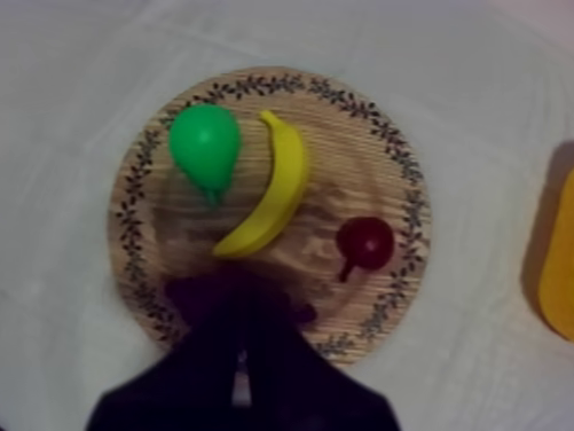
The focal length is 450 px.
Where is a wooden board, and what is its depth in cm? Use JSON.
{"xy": [366, 180], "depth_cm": 41.9}
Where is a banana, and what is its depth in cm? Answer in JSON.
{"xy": [265, 224], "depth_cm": 38.3}
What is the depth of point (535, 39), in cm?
45.4
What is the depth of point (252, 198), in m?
0.42
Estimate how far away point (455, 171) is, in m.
0.42
